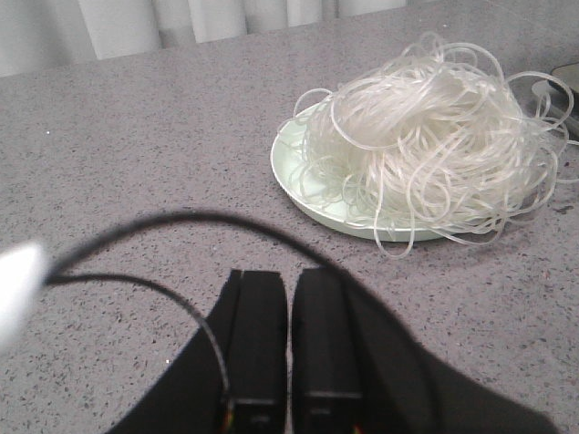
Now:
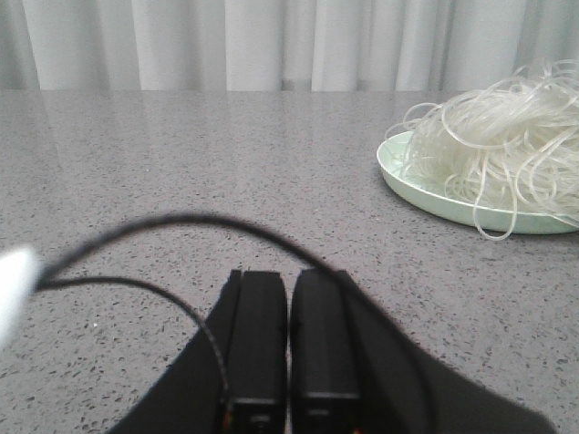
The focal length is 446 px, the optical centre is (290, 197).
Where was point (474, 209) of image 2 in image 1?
[374, 230]
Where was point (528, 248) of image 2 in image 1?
[431, 258]
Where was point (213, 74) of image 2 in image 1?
[77, 40]
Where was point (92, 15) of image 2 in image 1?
out of view
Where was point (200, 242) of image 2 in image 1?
[87, 334]
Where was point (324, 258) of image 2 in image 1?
hidden
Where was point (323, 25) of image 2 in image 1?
out of view
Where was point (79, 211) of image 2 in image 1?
out of view
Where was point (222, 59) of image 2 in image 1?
[81, 23]
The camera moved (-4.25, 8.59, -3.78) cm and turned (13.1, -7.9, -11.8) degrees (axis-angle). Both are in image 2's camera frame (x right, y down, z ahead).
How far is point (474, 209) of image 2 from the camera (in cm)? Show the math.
Same point in image 1: (374, 230)
Lens distortion: small
Corrected for the turn = (374, 230) rotated by (-13.1, 7.9, 11.8) degrees = (425, 364)
Disparity in y = 364 − 209 = 155 px
Pixels from centre = 364 − 197 = 167 px
Depth = (focal length × move down − pixels from centre × move ahead) / disparity = (446 × 8.59 − 167 × (-3.78)) / 155 = (3831.14 − (-631.26)) / 155 = 4462.4 / 155 = 28.8 cm
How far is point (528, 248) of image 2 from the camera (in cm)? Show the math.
Same point in image 1: (431, 258)
Lens distortion: small
Corrected for the turn = (431, 258) rotated by (-13.1, 7.9, 11.8) degrees = (486, 412)
Disparity in y = 412 − 248 = 164 px
Pixels from centre = 412 − 197 = 215 px
Depth = (focal length × move down − pixels from centre × move ahead) / disparity = (446 × 8.59 − 215 × (-3.78)) / 164 = (3831.14 − (-812.7)) / 164 = 4643.84 / 164 = 28.3 cm
